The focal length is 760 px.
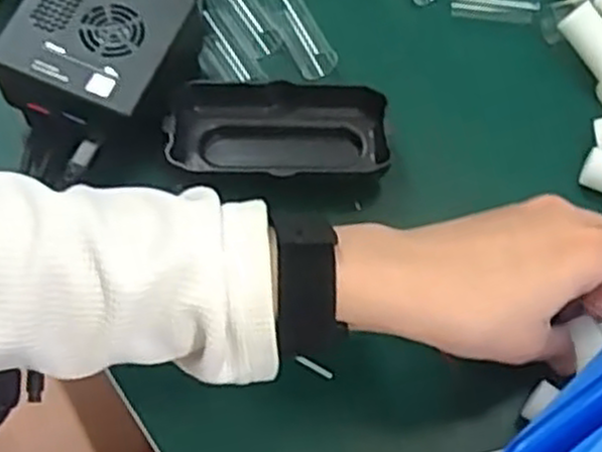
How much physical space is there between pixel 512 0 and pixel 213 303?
293mm

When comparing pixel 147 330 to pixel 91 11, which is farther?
pixel 91 11

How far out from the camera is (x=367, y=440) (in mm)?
366

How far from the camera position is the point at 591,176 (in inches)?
16.07

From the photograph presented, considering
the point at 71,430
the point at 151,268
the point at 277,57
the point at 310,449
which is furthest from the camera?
the point at 71,430

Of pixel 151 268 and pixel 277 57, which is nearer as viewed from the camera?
pixel 151 268

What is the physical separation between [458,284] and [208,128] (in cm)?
18.4

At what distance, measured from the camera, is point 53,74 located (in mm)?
378

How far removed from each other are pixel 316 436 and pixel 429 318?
107 mm

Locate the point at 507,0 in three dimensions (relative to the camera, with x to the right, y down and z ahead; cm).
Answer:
(12.4, -13.2, 46.6)

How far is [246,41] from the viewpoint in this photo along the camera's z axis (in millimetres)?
446

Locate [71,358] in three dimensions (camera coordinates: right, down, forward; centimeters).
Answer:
(-8.5, 5.0, 29.2)

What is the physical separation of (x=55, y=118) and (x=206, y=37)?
9.8 cm

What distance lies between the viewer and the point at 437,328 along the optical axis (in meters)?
0.30

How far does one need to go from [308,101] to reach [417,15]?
107mm

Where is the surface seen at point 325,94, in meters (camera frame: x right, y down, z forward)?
(0.014, -0.067, 0.414)

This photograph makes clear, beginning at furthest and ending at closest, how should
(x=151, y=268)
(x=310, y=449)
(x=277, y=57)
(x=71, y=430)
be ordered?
(x=71, y=430)
(x=277, y=57)
(x=310, y=449)
(x=151, y=268)

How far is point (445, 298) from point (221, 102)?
0.593 ft

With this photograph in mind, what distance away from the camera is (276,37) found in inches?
17.47

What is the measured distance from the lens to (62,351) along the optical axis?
28.7 cm

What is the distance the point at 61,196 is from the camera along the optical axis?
0.29 metres

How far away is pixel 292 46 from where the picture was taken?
1.455ft

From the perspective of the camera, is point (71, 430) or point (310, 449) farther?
point (71, 430)
